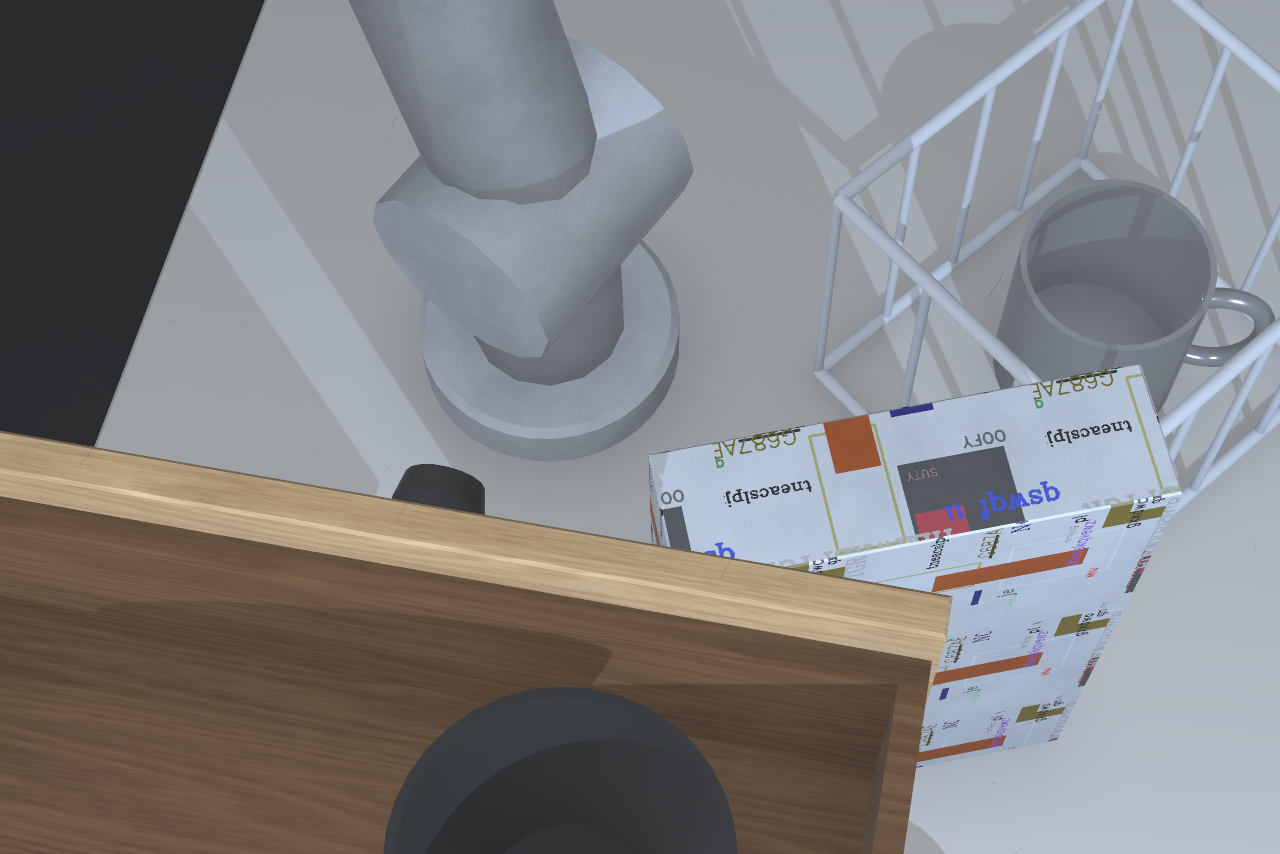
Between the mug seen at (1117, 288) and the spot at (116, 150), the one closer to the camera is the mug seen at (1117, 288).
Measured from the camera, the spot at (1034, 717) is 101.3 centimetres away.
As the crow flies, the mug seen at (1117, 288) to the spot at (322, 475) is 41.5 centimetres.
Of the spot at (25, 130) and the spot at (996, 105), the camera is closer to the spot at (996, 105).
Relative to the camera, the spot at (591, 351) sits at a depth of 108.6 centimetres.
